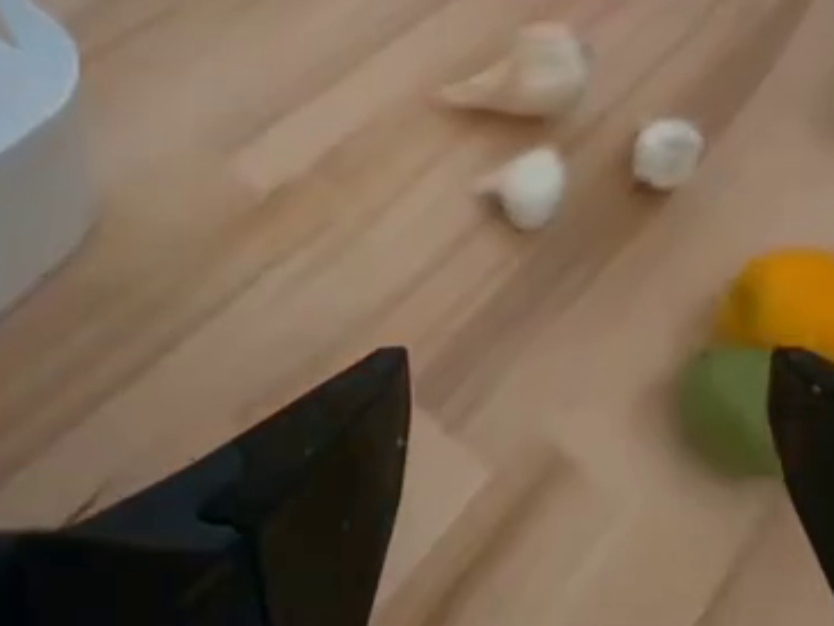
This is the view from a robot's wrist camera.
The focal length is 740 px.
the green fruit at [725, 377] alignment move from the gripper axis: 2.5 inches to the right, 3.2 inches down
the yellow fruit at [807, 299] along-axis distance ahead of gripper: 6.9 inches
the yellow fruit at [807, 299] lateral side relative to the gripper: right
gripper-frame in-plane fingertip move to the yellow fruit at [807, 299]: 3.9 inches to the right, 2.4 inches down
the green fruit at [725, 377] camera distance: 10.9 inches
